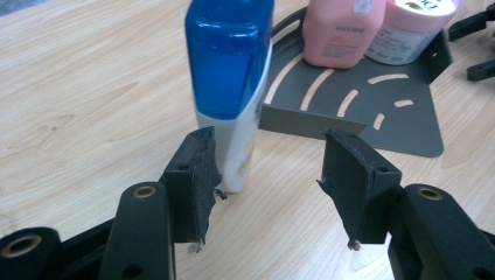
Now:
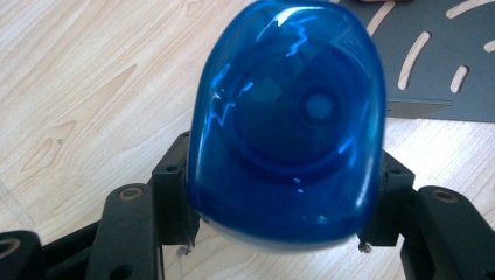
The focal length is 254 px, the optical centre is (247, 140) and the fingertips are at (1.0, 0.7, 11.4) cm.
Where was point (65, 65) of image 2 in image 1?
[80, 76]
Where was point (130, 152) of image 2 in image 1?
[114, 143]
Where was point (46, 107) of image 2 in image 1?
[51, 102]
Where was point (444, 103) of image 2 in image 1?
[364, 123]
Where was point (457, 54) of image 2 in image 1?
[377, 105]
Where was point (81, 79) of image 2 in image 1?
[89, 86]
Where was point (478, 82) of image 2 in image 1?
[392, 124]
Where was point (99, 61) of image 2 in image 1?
[109, 76]
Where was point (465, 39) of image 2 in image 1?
[382, 97]
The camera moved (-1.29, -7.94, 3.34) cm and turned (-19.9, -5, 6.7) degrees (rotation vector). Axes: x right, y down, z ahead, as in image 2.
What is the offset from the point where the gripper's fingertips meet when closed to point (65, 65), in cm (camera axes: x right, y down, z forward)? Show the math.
Match in image 1: (80, 76)
Lens distortion: small
With the camera's turn undone = (80, 76) rotated by (19.9, 5, -6.7) degrees = (77, -2)
Disparity in y = -2 - 65 = -67 px
Pixels from centre = -2 - 140 = -142 px
Depth = (focal length * move down - pixels from centre * move ahead) / disparity = (254 * (-7.94) - (-142) * 3.34) / (-67) = (-2016.76 - (-474.28)) / (-67) = -1542.48 / (-67) = 23.0 cm
Right of the camera: about -16.6 cm
Down from the camera: about -6.9 cm
Offset = (right, down, depth) - fingertips = (-16.6, -6.9, 23.0) - (1.0, 0.7, 11.4) = (-17.6, -7.6, 11.6) cm
Would closing now pinch that exact spot? no
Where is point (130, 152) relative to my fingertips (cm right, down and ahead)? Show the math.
Match in image 1: (114, 143)
Lens distortion: small
With the camera's turn undone = (114, 143) rotated by (19.9, 5, -6.7) degrees = (132, 68)
Disparity in y = 68 - 152 = -84 px
Pixels from centre = 68 - 140 = -72 px
Depth = (focal length * move down - pixels from centre * move ahead) / disparity = (254 * (-7.94) - (-72) * 3.34) / (-84) = (-2016.76 - (-240.48)) / (-84) = -1776.28 / (-84) = 21.1 cm
Right of the camera = (x - centre x) * depth / focal length = (130 - 247) * 21.1 / 254 = -9.7 cm
Down from the camera = (y - centre y) * depth / focal length = (152 - 140) * 21.1 / 254 = 1.0 cm
Offset = (right, down, depth) - fingertips = (-9.7, 1.0, 21.1) - (1.0, 0.7, 11.4) = (-10.7, 0.3, 9.7) cm
Would closing now pinch that exact spot? no
